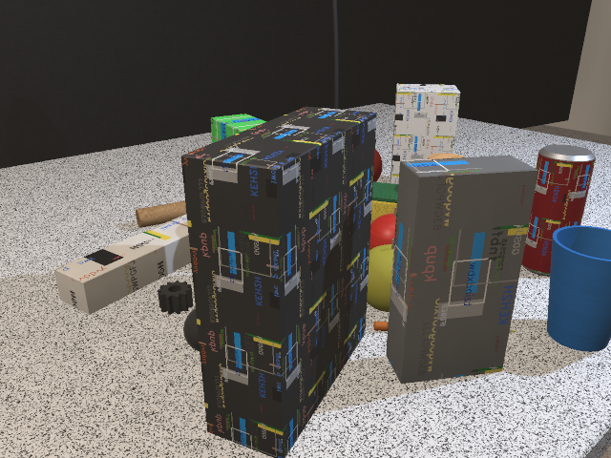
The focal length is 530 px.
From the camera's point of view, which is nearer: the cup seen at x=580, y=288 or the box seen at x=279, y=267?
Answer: The box.
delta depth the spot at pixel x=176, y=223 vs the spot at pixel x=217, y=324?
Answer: 29 cm.
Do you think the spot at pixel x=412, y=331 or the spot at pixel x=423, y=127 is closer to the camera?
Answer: The spot at pixel x=412, y=331.
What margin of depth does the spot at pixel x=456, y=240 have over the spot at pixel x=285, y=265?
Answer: 7 cm.
